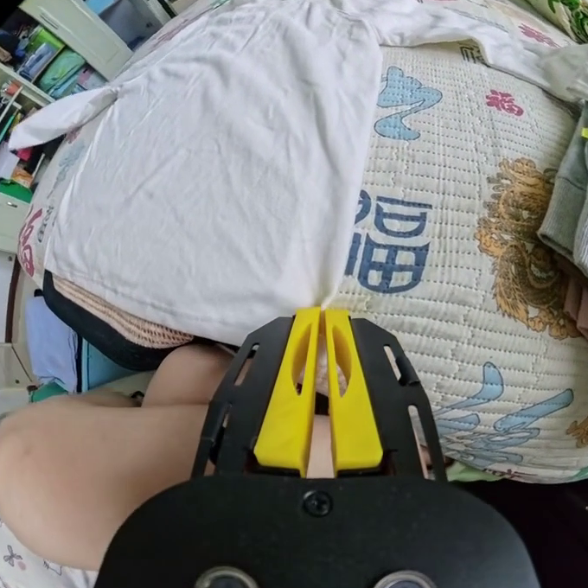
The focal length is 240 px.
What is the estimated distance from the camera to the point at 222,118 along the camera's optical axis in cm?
42.5

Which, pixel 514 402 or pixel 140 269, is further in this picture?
pixel 140 269

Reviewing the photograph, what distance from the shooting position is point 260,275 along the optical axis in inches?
13.70

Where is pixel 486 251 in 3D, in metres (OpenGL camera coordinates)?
(0.275, 0.069, -0.283)

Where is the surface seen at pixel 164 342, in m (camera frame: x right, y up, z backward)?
(-0.240, -0.085, -0.412)

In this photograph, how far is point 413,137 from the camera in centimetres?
35.1

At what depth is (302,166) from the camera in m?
0.357

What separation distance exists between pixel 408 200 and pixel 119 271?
56.1cm

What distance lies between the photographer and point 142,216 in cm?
44.8

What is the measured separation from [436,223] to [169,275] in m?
0.436

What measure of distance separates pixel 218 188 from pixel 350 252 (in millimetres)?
248

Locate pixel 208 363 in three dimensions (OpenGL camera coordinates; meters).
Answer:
(-0.142, -0.112, -0.381)

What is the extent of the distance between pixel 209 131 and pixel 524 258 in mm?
608

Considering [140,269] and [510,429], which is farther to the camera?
[140,269]

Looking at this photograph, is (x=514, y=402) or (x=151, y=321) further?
(x=151, y=321)

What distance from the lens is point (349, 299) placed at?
0.337m

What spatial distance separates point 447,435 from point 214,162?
24.90 inches

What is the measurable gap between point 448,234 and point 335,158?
20.6 centimetres

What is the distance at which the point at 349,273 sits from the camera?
0.345 meters

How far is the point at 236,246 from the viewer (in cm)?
36.5

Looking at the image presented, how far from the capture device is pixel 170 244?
406mm
